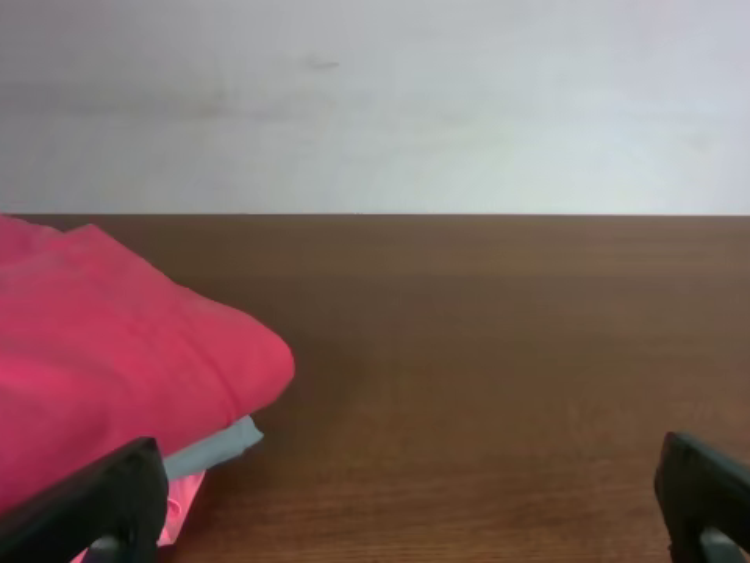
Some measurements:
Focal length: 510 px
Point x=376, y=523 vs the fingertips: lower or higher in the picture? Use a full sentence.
Point x=376, y=523 is lower in the picture.
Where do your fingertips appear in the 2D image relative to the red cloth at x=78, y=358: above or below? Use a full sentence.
The fingertips appear below the red cloth at x=78, y=358 in the 2D image.
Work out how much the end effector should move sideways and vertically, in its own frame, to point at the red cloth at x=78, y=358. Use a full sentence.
Aligning the claw with the red cloth at x=78, y=358 in the tool frame takes 13.7 cm left and 4.6 cm down.
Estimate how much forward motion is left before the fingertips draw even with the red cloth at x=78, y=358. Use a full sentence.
The remaining forward travel before the fingers are even with the red cloth at x=78, y=358 is 9.9 cm.
